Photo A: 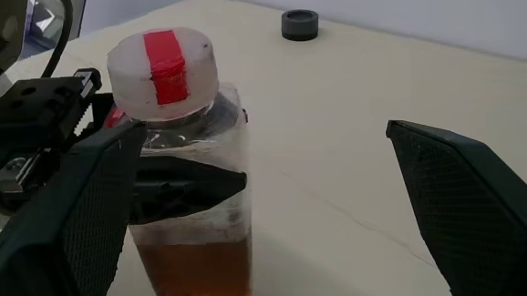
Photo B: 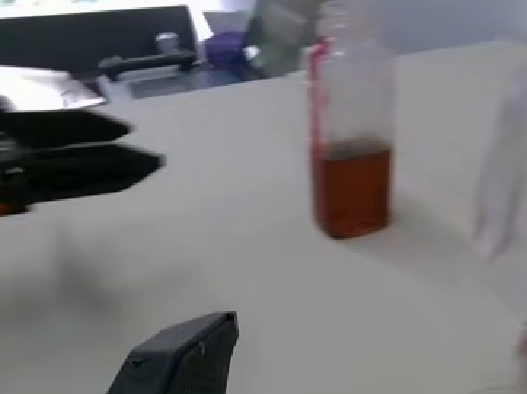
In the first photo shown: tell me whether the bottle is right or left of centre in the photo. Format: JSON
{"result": "left"}

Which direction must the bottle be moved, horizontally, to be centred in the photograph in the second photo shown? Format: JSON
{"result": "left"}

